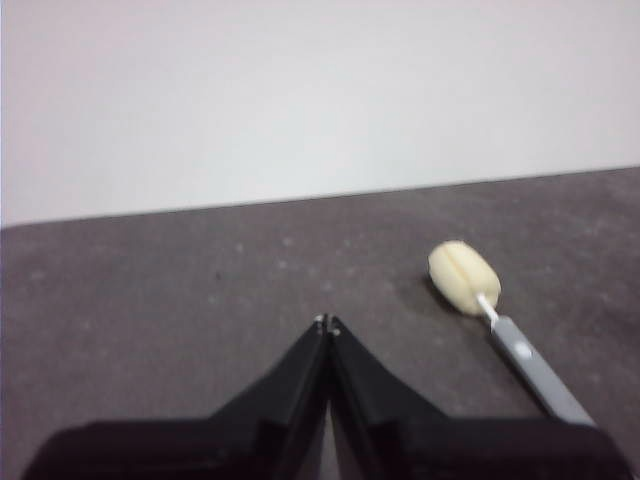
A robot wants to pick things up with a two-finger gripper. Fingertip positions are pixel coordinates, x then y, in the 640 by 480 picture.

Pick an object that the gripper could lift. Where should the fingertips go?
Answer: [[466, 324], [507, 314]]

